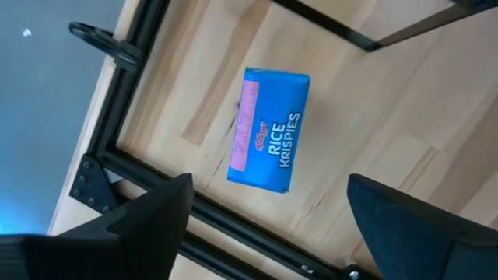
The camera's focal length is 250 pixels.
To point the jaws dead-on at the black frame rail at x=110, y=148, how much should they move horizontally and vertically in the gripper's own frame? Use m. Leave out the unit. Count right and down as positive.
(-0.175, 0.051)
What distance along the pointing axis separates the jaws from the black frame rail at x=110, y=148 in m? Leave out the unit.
0.176
